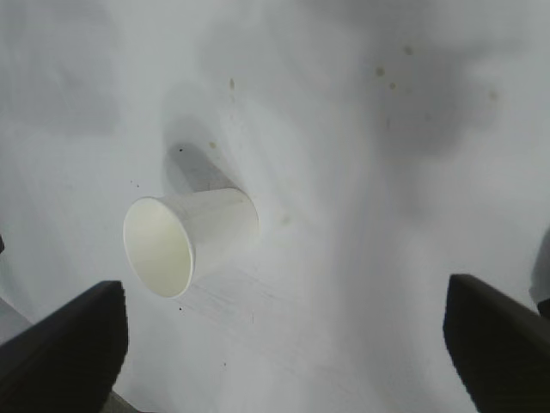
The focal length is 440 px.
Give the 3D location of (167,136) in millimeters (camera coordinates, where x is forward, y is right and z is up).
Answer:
(383, -96, 52)

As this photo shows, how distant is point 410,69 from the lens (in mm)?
249

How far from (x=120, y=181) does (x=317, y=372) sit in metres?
0.261

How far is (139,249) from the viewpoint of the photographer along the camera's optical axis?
0.317 metres

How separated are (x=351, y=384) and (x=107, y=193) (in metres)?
0.304

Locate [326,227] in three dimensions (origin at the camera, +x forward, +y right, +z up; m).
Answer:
(0.303, 0.034, -0.022)

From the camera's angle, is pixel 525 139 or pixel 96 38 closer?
pixel 525 139

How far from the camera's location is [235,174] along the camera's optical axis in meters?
0.344

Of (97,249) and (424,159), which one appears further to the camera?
(97,249)

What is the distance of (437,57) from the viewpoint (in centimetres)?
24.0

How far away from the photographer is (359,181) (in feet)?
0.923

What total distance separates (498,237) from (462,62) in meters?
0.095

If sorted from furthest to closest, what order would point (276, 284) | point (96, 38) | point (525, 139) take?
1. point (96, 38)
2. point (276, 284)
3. point (525, 139)

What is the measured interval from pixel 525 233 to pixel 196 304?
0.279 meters

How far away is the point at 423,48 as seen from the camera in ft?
0.798

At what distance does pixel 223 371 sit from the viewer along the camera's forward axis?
0.403m

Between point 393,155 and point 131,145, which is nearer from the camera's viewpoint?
point 393,155

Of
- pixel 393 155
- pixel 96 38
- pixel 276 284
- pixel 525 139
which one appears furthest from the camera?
pixel 96 38

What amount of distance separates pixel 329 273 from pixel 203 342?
0.553 feet

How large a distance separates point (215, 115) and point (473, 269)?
0.696 ft

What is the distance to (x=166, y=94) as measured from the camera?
0.372 meters

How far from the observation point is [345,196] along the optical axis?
11.40 inches

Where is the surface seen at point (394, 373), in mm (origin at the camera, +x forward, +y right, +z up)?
(296, 78, -119)
